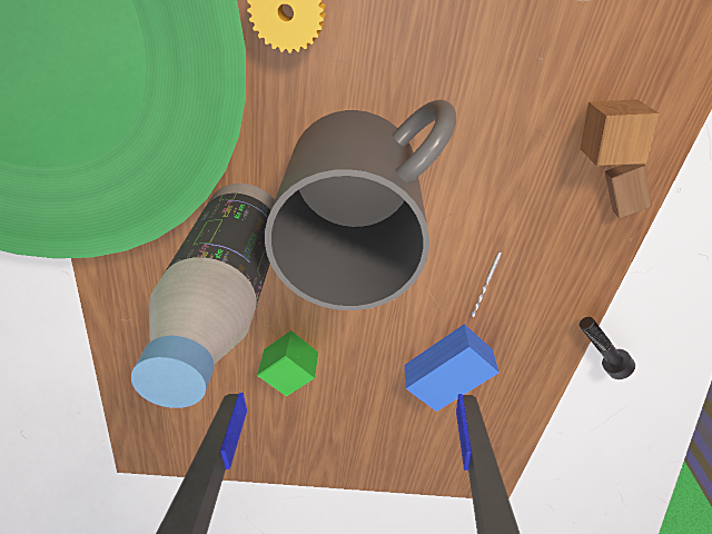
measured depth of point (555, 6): 25.9 cm
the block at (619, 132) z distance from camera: 26.6 cm
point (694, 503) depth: 160.2 cm
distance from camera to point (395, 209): 32.5 cm
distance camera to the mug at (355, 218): 33.0 cm
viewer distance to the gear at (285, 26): 25.6 cm
